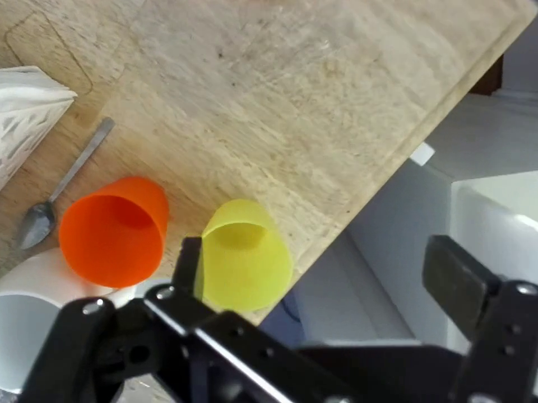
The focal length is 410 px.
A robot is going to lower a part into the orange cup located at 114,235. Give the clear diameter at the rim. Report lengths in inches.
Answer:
2.7
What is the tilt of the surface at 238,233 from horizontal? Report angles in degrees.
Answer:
6
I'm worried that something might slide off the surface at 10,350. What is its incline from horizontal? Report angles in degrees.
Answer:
78
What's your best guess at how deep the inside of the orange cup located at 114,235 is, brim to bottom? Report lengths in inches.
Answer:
3.3
